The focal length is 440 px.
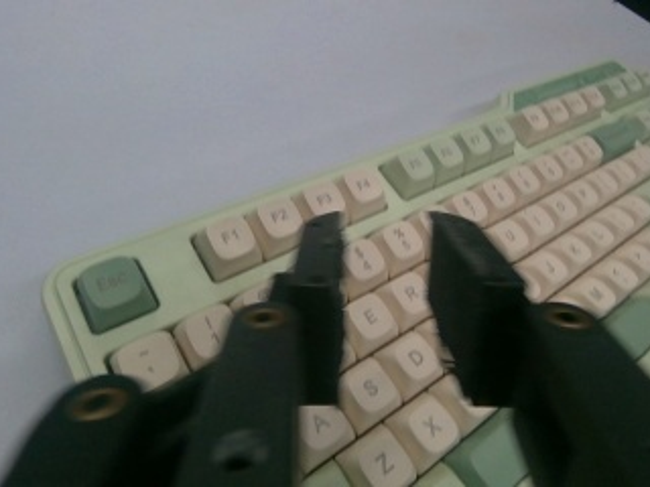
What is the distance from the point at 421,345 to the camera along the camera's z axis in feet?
0.473

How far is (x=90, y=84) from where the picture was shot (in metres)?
0.233

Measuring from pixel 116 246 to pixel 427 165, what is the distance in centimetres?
12.3

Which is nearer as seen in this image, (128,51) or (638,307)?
(638,307)

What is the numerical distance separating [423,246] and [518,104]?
0.426ft

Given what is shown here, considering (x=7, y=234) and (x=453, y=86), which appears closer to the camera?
(x=7, y=234)

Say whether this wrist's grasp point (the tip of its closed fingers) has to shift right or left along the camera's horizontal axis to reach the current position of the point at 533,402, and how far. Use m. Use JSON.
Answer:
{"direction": "right", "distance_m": 0.020}

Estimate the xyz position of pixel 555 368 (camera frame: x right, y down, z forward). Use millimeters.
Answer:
(33, 18, 61)

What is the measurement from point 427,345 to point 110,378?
0.104 metres

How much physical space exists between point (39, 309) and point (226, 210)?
77 millimetres

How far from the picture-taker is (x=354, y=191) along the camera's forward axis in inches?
6.64

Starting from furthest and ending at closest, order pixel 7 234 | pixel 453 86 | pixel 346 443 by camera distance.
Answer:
1. pixel 453 86
2. pixel 7 234
3. pixel 346 443

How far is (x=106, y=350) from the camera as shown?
0.128 metres

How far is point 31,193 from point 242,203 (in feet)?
0.319

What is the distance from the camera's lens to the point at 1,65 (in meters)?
0.230

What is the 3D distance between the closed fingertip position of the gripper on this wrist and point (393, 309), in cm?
4.5

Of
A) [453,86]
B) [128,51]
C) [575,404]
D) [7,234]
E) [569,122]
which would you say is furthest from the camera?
[453,86]

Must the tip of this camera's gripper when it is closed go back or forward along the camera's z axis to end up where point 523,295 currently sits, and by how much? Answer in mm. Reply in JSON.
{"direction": "back", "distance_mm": 35}

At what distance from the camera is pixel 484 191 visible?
0.612 ft

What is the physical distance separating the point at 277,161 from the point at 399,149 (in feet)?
0.211

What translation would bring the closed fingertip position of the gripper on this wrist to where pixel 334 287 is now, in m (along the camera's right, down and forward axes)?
(-0.012, 0.006, -0.031)

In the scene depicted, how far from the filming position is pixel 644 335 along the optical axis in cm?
16.7

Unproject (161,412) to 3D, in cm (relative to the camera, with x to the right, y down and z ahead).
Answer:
(-2.4, 2.5, 6.5)

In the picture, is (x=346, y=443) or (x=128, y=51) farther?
(x=128, y=51)

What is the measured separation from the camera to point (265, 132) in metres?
0.235

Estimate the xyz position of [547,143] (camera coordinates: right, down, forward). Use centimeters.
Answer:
(11.7, -5.3, 22.6)

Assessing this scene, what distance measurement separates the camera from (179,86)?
0.804 ft
